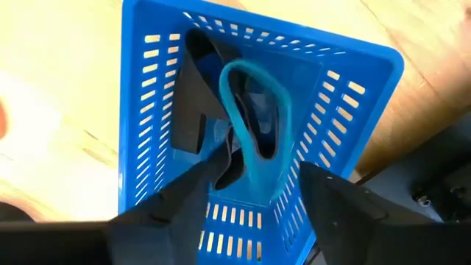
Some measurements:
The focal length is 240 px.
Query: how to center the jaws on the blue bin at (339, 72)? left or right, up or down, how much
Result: Right: 4.7 centimeters, then up: 4.0 centimeters.
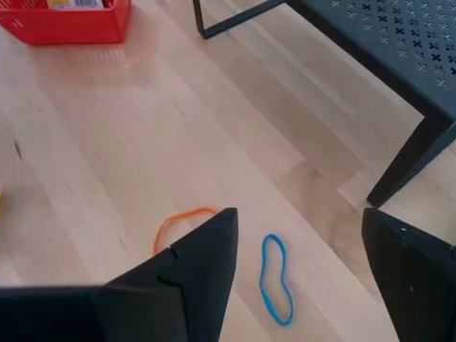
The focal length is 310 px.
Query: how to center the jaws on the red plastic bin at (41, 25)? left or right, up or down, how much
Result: Left: 29.3 centimeters, then up: 8.9 centimeters.
